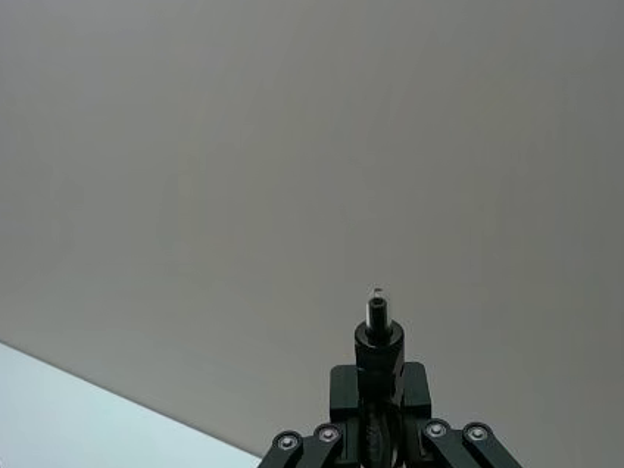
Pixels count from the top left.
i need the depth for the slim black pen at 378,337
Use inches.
5.2

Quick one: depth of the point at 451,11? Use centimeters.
28.3

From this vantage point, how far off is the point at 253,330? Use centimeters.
44.3

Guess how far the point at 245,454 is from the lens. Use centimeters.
47.3

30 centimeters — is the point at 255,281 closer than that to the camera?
nope

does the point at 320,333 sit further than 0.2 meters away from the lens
yep

